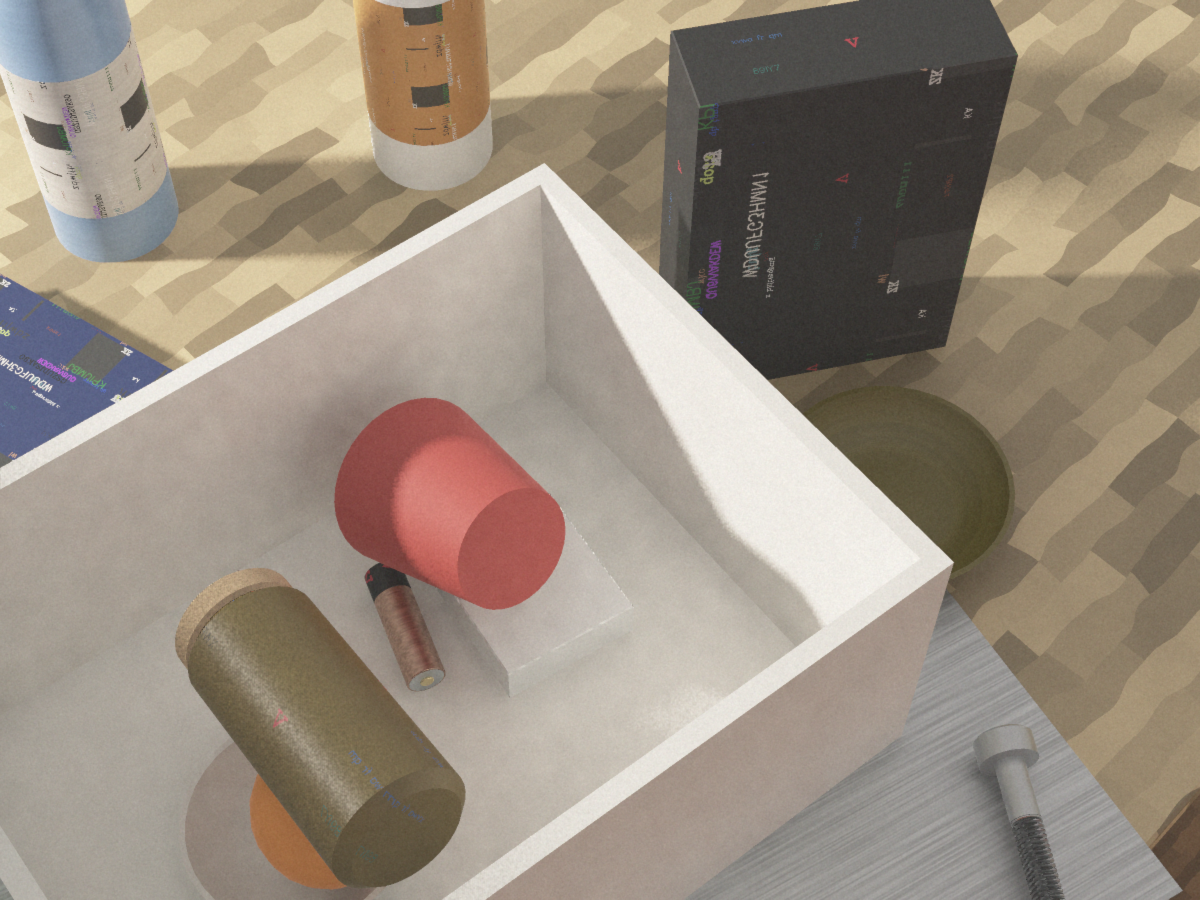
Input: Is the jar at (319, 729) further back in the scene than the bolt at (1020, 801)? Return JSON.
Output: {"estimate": false}
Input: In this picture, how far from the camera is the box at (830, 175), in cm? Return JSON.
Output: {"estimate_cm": 97.5}
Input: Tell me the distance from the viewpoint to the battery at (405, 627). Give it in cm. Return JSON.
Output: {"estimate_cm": 98.8}
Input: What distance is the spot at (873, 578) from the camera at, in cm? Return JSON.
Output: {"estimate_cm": 89.0}
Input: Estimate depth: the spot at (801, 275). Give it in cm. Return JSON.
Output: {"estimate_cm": 103.7}
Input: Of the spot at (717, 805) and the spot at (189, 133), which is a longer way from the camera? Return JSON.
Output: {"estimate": "spot at (189, 133)"}
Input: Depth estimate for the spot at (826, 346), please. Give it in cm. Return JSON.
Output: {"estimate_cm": 109.7}
